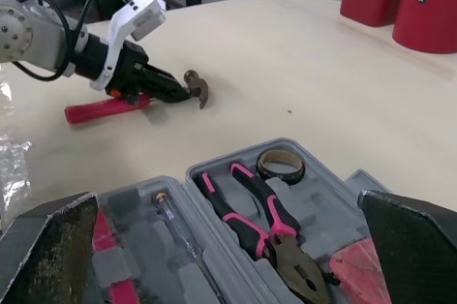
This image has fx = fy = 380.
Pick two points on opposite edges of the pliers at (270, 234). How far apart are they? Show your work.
Actual span ≈ 4.6 cm
Edge pixels: (248, 253), (293, 217)
Span in pixels = √((293 − 248)² + (253 − 217)²) = 58 px
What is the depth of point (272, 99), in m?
0.470
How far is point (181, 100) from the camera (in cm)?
46.4
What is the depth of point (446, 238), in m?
0.068
